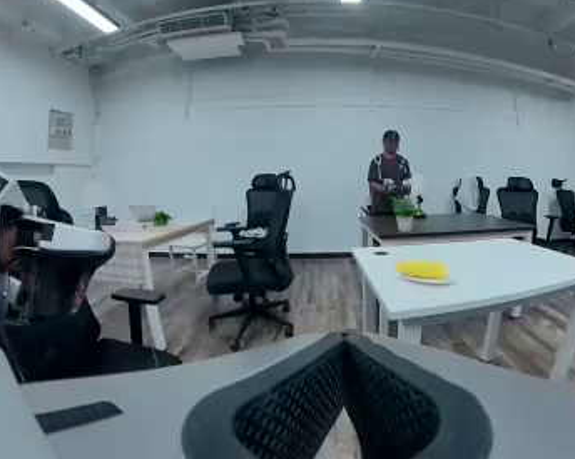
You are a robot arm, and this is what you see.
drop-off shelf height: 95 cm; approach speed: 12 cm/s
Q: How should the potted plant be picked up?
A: Grip it gently by the white pot and keep it upright, so the leaves aren't crushed.
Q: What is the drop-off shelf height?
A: 95 cm
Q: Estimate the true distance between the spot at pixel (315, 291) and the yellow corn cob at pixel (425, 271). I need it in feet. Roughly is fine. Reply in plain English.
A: My estimate is 6 ft.
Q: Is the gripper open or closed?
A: The gripper's two dark fingers look closed, with their tips meeting.
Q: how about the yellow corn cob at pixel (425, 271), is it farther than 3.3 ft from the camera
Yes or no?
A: No
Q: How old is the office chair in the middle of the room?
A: Can't tell from the photo.
